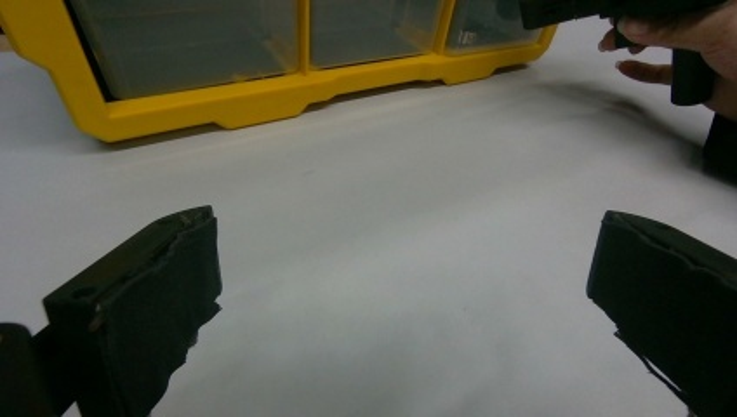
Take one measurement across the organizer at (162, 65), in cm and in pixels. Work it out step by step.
Physical size: about 32.3 cm
Opposite edges: (47, 71), (494, 71)
Size in pixels = 494 - 47 = 447 px
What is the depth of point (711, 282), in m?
0.061
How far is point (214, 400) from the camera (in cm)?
13.1
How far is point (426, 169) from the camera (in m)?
0.240
